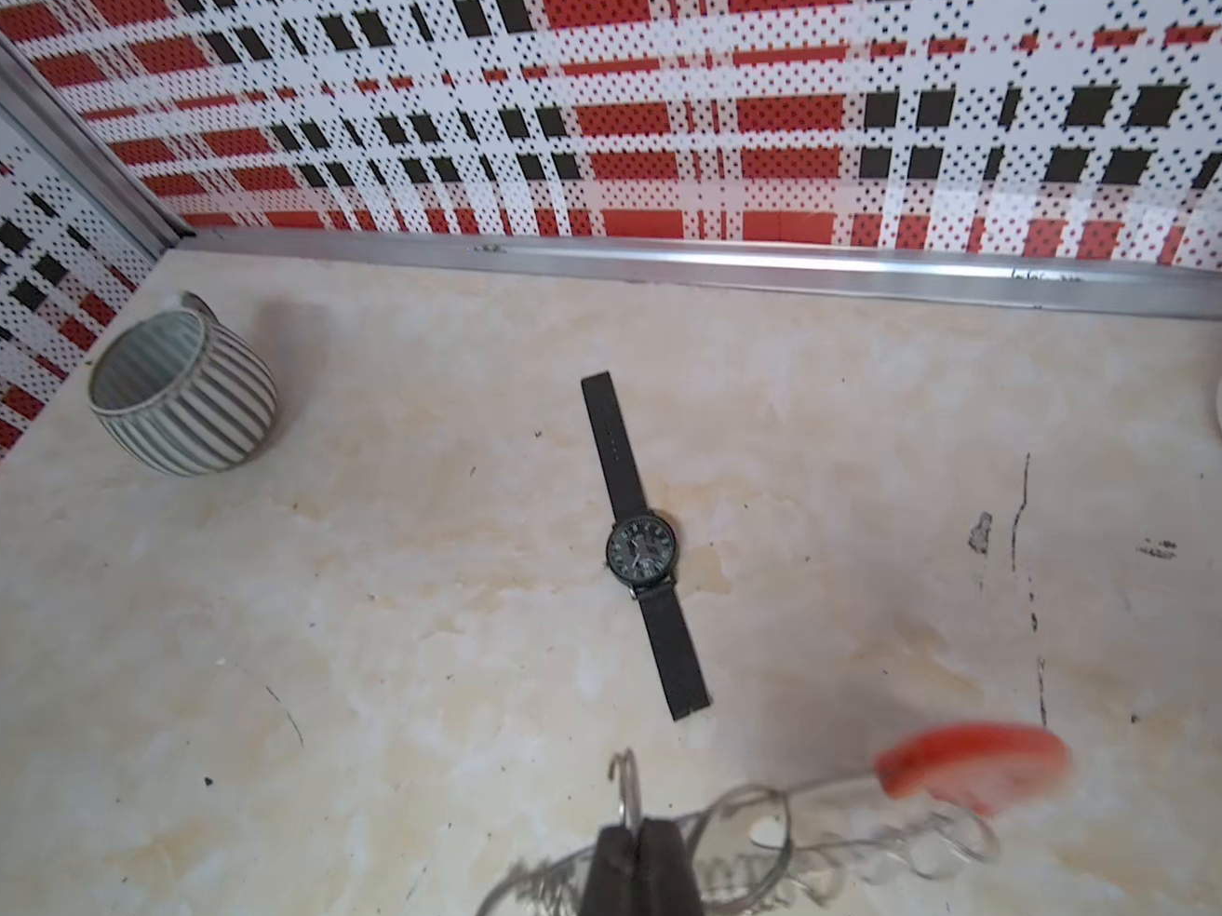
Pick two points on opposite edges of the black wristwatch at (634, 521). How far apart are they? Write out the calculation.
Physical size ≈ 21.8 cm
Edges: (604, 372), (675, 719)
Size in pixels = √((675 - 604)² + (719 - 372)²) = 354 px
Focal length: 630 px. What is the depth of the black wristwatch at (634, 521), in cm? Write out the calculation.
Depth = focal length × physical size / size in pixels = 630 × 21.8 / 354 = 38.8 cm
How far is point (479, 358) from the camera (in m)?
0.457
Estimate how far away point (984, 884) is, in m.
0.257
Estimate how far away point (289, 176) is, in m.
0.572
